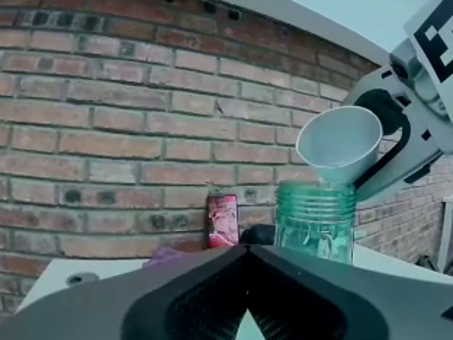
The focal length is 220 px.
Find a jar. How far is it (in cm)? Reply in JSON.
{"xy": [314, 215], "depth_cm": 14.6}
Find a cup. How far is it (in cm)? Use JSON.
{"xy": [340, 147], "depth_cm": 20.8}
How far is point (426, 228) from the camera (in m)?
1.114
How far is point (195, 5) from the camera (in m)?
0.564
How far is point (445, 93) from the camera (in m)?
0.122
